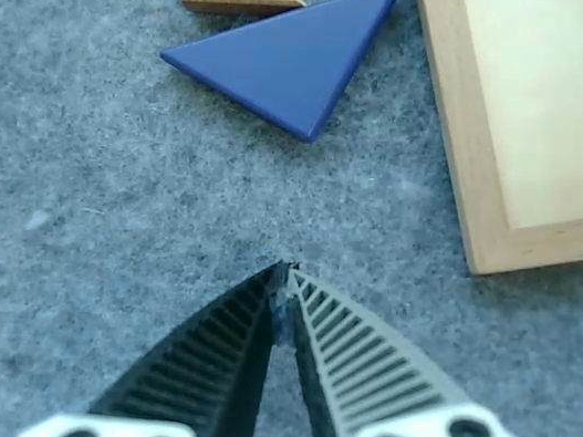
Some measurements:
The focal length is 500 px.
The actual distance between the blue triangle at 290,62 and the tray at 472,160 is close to 0.052 m.
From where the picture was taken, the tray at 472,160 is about 0.121 m away.
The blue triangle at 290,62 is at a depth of 0.126 m.
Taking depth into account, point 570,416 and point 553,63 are 0.087 m apart.
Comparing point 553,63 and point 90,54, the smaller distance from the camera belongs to point 553,63.
